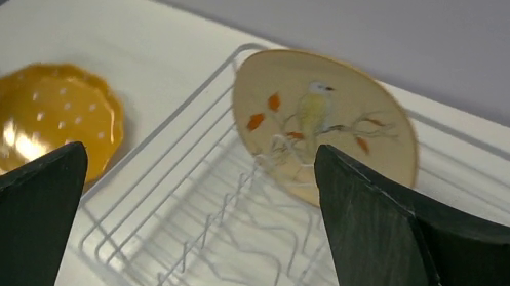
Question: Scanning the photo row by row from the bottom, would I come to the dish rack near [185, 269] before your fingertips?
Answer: Yes.

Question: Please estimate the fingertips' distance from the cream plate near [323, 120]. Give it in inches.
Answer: Around 10.9 in.

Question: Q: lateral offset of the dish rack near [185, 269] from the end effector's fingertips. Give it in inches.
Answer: Left 1.0 in.

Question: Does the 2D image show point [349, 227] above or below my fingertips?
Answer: Below.

